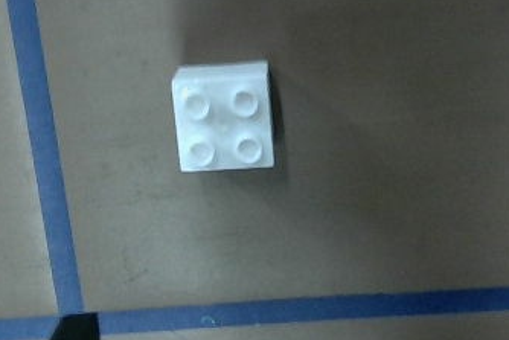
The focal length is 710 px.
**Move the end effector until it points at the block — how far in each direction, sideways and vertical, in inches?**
left by 1.0, up by 1.3

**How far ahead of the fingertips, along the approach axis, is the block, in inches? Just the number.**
3.1

